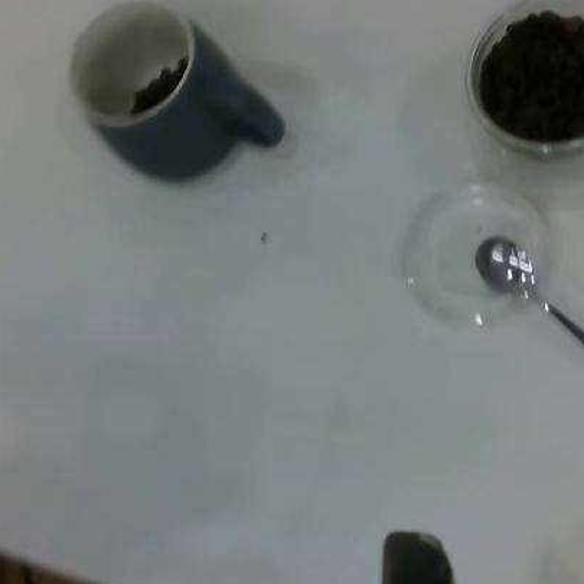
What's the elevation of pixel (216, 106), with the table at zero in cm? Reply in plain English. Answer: It's 7.1 cm up.
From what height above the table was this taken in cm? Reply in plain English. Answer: The camera is at 50.6 cm.
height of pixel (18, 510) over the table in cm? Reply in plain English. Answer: Its height is 0.0 cm.
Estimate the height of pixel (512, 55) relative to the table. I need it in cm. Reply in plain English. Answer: It's 7.0 cm up.
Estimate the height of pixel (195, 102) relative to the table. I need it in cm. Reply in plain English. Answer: Its height is 7.9 cm.
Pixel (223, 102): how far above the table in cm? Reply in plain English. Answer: Its height is 7.2 cm.
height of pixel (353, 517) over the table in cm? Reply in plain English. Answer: Its height is 0.0 cm.
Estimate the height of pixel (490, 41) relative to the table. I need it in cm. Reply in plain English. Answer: Its height is 7.1 cm.
